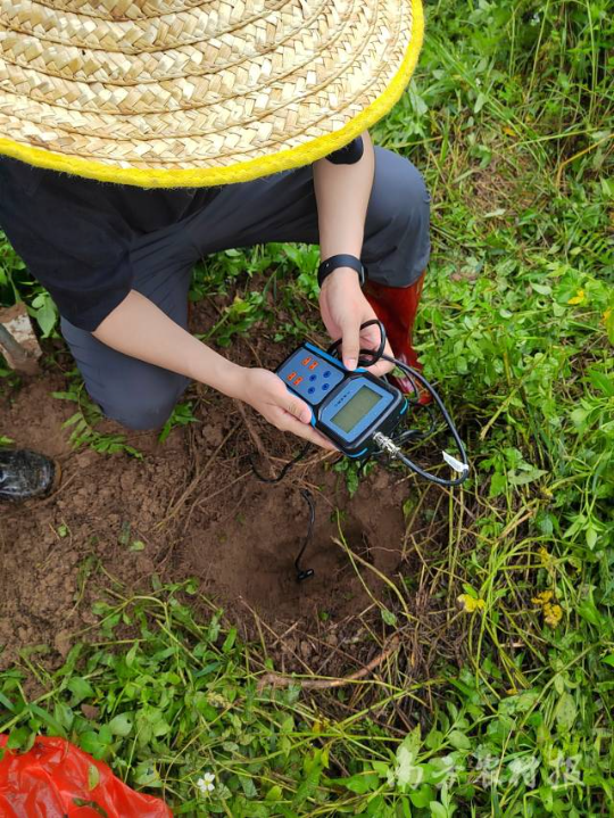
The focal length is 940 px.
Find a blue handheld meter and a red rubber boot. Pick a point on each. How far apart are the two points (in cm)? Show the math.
Blue handheld meter: pixel (342, 399), depth ≈ 118.6 cm
Red rubber boot: pixel (399, 324), depth ≈ 150.4 cm
Gap in the image plane ≈ 16.0 cm
Depth gap = 150.4 - 118.6 = 31.8 cm
Distance = sqrt(gap in the image plane^2 + depth gap^2) = sqrt(16.0^2 + 31.8^2) = 35.6 cm
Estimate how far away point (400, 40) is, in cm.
105.9
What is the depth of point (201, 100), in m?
0.959
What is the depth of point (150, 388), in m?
1.345
